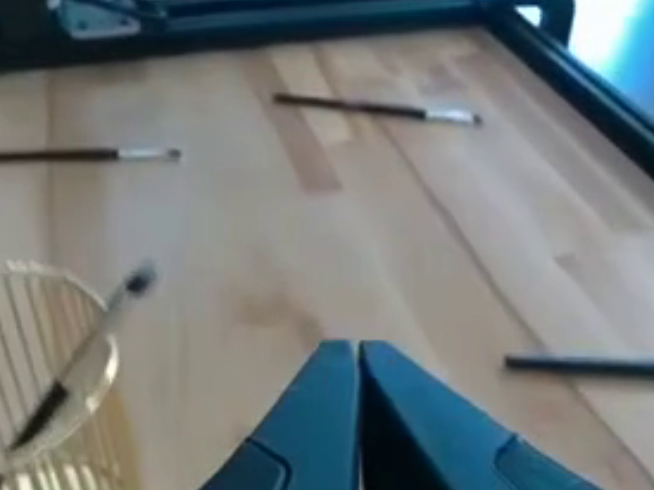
[INFO] true distance the surface at 48,336 to the surface at 362,405 (inches): 6.8
[INFO] true distance the surface at 222,148 to the surface at 170,27 (inches): 6.0
[INFO] true distance the surface at 46,36 to the surface at 151,443 (inches): 14.3
[INFO] which nearer the surface at 46,36 vs the surface at 151,443: surface at 151,443
[INFO] greater camera distance (the surface at 362,405, the surface at 48,336): surface at 48,336
